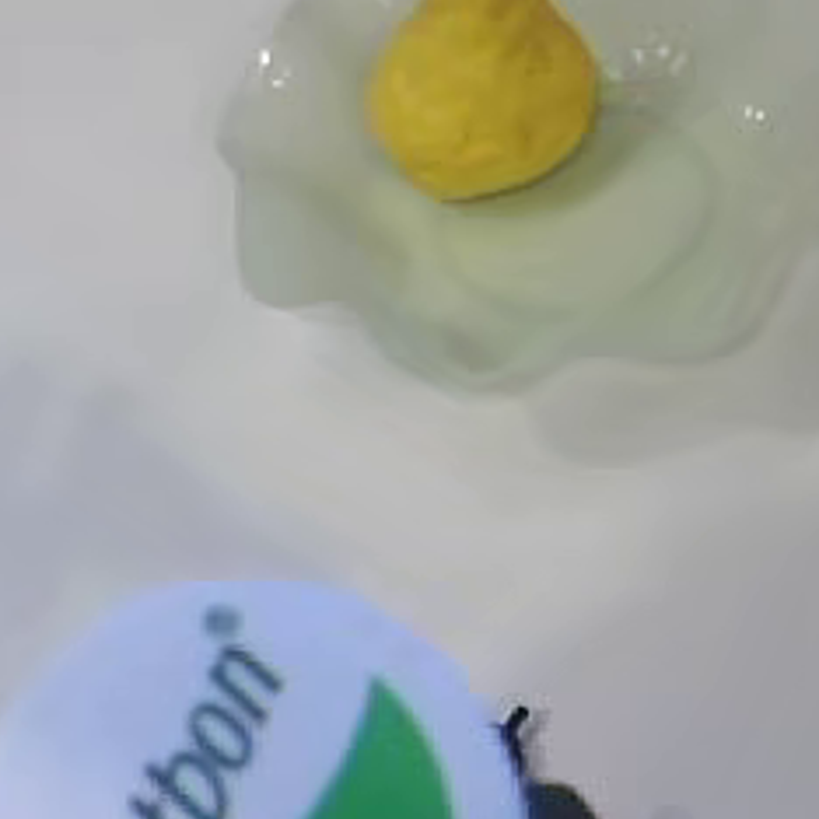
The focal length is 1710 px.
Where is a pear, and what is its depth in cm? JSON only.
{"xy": [481, 85], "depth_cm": 55.4}
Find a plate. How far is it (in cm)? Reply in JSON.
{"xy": [747, 26], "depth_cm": 58.2}
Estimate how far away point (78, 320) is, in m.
0.627
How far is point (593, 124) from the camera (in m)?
0.603
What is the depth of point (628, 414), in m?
0.533
